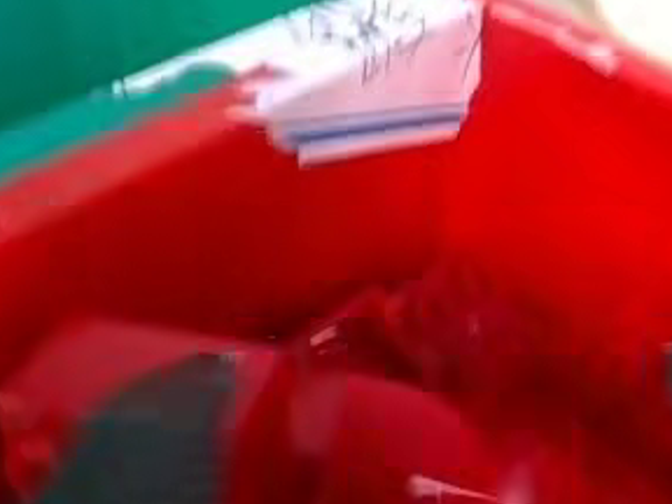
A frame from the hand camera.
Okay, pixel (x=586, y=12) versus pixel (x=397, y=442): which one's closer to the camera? pixel (x=397, y=442)
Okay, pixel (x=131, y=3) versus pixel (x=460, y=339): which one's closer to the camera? pixel (x=460, y=339)
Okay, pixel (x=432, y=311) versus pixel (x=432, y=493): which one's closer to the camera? pixel (x=432, y=493)
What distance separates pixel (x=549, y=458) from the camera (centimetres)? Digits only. 12.7
